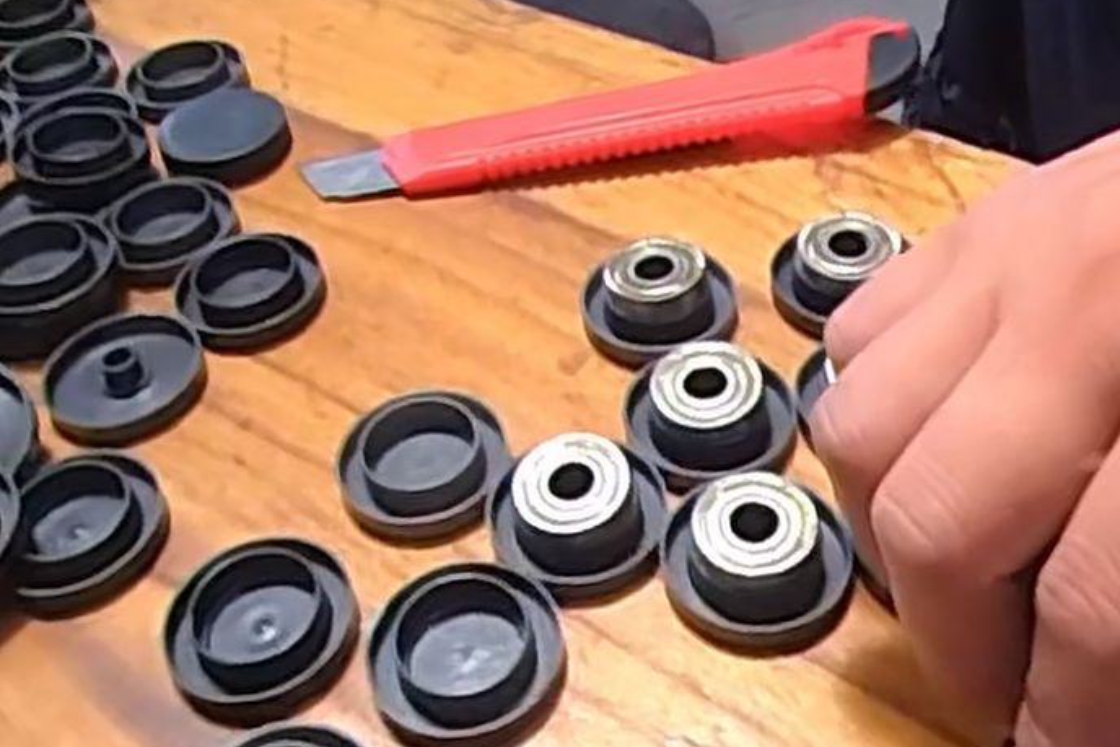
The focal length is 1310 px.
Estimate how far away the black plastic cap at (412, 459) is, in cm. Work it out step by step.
Opposite edges: (336, 463), (509, 463)
Physical size ≈ 3.4 cm
Size in the image = 509 - 336 = 173 px
Distance = focal length · physical size / size in the image = 1310 · 3.4 / 173 = 25.7 cm
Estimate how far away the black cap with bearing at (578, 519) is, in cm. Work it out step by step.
Opposite edges: (490, 516), (667, 516)
Physical size ≈ 3.2 cm
Size in the image = 667 - 490 = 177 px
Distance = focal length · physical size / size in the image = 1310 · 3.2 / 177 = 23.7 cm
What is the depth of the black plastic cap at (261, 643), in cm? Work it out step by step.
Opposite edges: (163, 629), (360, 629)
Physical size ≈ 3.5 cm
Size in the image = 360 - 163 = 197 px
Distance = focal length · physical size / size in the image = 1310 · 3.5 / 197 = 23.3 cm
